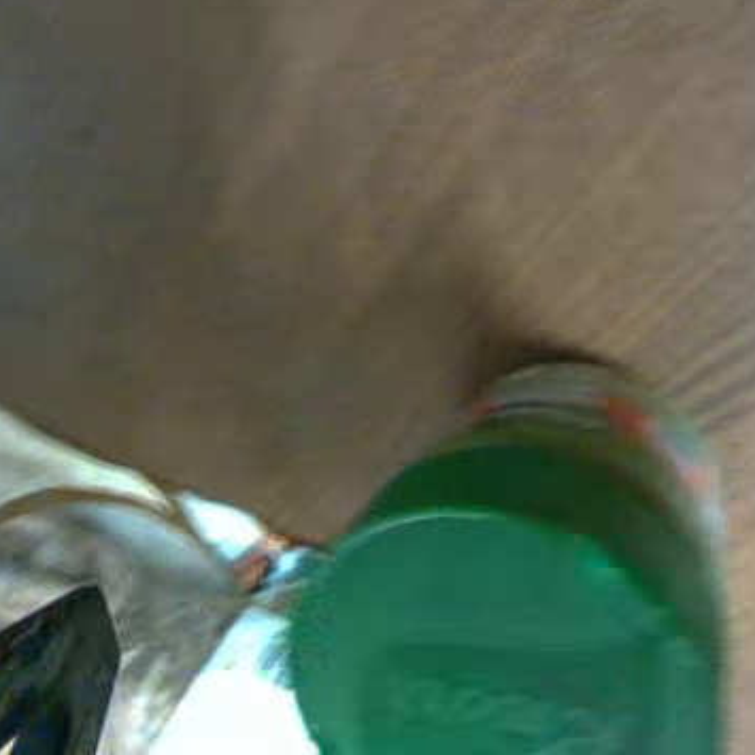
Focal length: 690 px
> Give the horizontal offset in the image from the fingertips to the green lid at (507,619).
Something like 0.006 m to the right.
